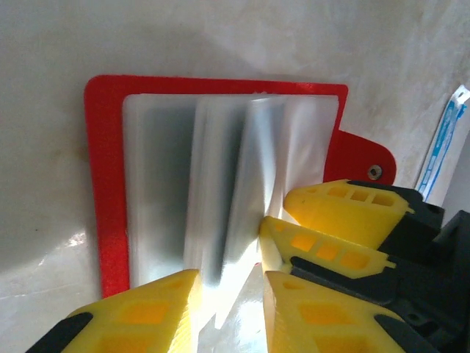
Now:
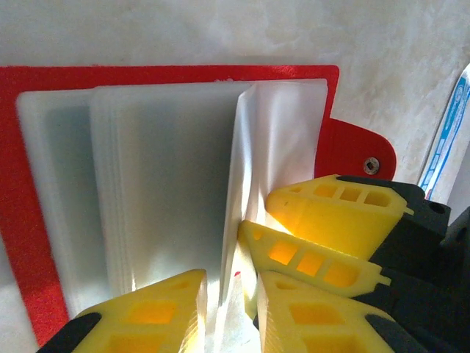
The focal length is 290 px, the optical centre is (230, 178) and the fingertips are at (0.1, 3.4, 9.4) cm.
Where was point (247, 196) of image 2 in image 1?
[269, 195]
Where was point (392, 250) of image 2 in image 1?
[394, 241]
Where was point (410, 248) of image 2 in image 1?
[410, 239]
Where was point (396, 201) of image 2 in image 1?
[400, 202]
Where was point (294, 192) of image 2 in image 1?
[310, 192]
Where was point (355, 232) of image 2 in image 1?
[362, 225]
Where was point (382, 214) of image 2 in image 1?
[388, 212]
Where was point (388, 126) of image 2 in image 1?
[387, 140]
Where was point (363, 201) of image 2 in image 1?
[371, 202]
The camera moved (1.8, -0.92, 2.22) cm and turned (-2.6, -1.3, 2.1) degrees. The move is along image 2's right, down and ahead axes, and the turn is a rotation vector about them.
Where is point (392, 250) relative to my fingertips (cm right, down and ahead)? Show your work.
In image 1: (394, 241)
Lens distortion: small
Corrected for the turn = (394, 241) rotated by (2.6, 1.3, -2.1) degrees = (403, 222)
Shift in y = 222 − 250 = -28 px
Pixels from centre = 222 − 178 = 44 px
Depth = (focal length × move down − pixels from centre × move ahead) ÷ shift = (290 × (-0.92) − 44 × 2.22) ÷ (-28) = (-266.8 − 97.68) ÷ (-28) = -364.48 ÷ (-28) = 13.0 cm
Right of the camera = (x − centre x) × depth ÷ focal length = (392 − 230) × 13.0 ÷ 290 = 7.3 cm
Down from the camera = (y − centre y) × depth ÷ focal length = (250 − 178) × 13.0 ÷ 290 = 3.2 cm
Offset = (right, down, depth) − fingertips = (7.3, 3.2, 13.0) − (0.1, 3.4, 9.4) = (7.2, -0.2, 3.6) cm
Between the fingers? no
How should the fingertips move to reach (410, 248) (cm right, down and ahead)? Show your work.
In image 1: (410, 239)
Lens distortion: small
Corrected for the turn = (410, 239) rotated by (2.6, 1.3, -2.1) degrees = (420, 219)
Shift in y = 219 − 248 = -29 px
Pixels from centre = 219 − 178 = 41 px
Depth = (focal length × move down − pixels from centre × move ahead) ÷ shift = (290 × (-0.92) − 41 × 2.22) ÷ (-29) = (-266.8 − 91.02) ÷ (-29) = -357.82 ÷ (-29) = 12.3 cm
Right of the camera ≈ 7.8 cm
Down from the camera ≈ 3.0 cm
Offset = (right, down, depth) − fingertips = (7.8, 3.0, 12.3) − (0.1, 3.4, 9.4) = (7.7, -0.4, 2.9) cm
Between the fingers? no
